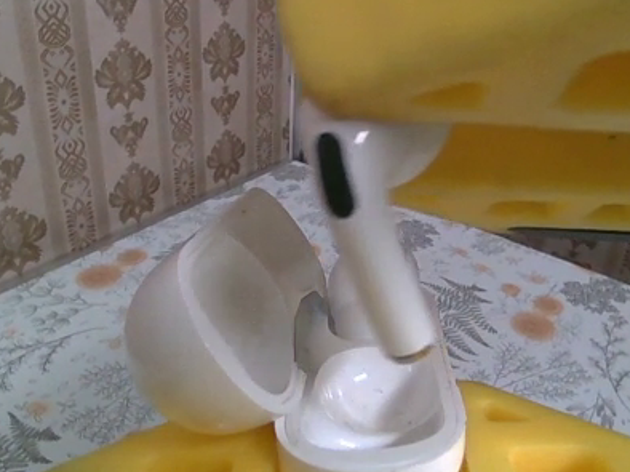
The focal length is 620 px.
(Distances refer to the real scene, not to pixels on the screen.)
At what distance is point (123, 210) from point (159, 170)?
61mm

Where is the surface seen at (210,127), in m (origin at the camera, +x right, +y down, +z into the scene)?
(-0.129, -0.135, 0.773)

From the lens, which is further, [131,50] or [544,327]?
[131,50]

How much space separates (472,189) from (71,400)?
0.465 metres

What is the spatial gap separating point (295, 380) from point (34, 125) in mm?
595

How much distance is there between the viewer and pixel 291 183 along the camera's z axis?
808 millimetres

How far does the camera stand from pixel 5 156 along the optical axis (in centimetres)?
58.4

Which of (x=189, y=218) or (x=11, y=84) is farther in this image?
(x=189, y=218)

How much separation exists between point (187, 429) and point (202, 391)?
0.044 feet

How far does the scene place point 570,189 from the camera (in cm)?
7.4

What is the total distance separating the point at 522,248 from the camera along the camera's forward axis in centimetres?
68.7

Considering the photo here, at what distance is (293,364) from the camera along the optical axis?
73 millimetres

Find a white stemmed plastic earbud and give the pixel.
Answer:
(366,223)

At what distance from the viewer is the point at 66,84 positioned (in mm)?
603

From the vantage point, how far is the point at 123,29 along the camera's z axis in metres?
0.628

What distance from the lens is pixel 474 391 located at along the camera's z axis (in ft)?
0.261

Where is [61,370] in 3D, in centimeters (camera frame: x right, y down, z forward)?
(-19.5, 10.3, 50.5)

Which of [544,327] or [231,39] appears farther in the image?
[231,39]
